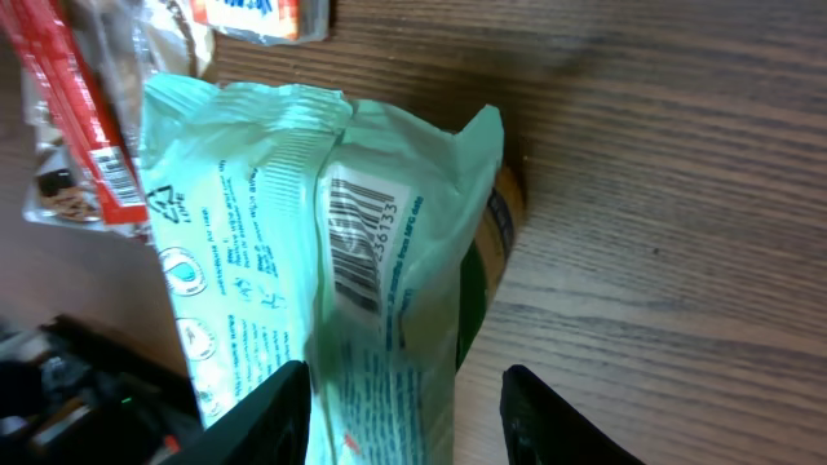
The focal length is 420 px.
> How far should the hand move laterally to line up with the snack bag @ (x=317, y=195)?
left 1.6 cm
